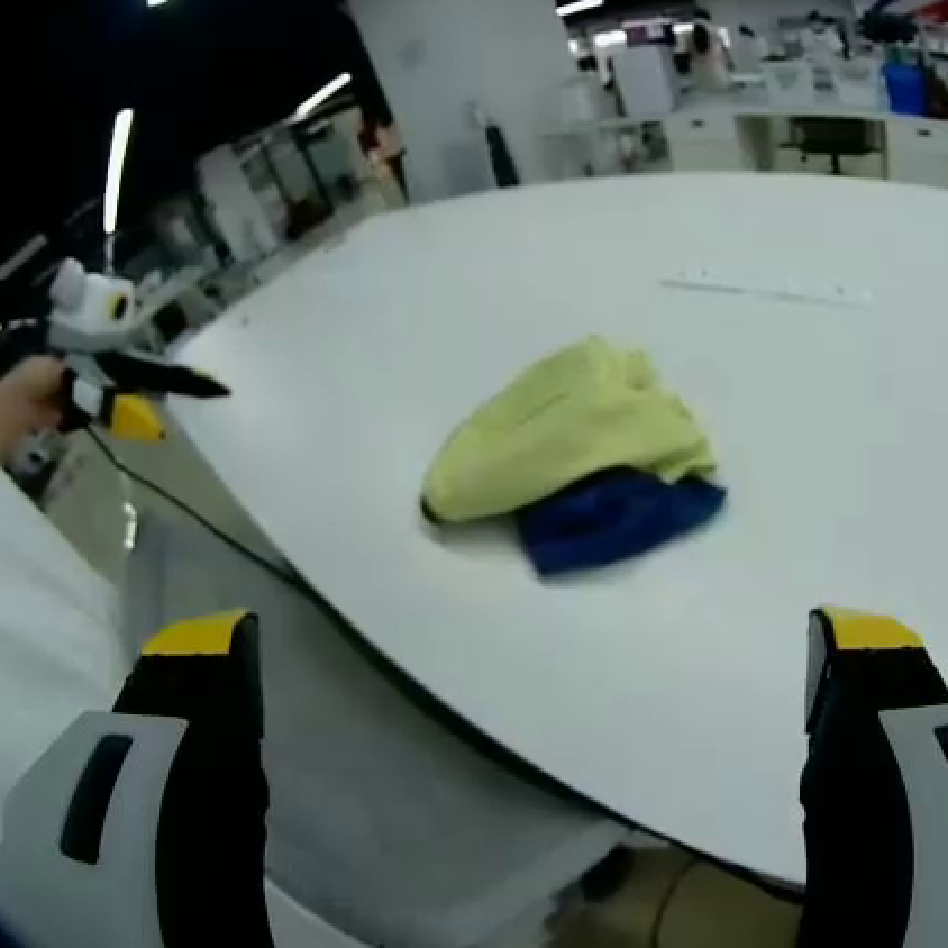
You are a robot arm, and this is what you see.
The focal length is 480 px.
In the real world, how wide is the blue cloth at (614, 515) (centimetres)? Close to 6.5 cm.
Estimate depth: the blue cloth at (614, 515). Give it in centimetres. I'd estimate 33.3 cm.
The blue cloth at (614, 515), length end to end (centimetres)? Looks like 15.4 cm.
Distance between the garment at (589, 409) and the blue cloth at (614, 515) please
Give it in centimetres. Close to 8.3 cm.
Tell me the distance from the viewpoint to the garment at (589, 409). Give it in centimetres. It's 36.5 cm away.
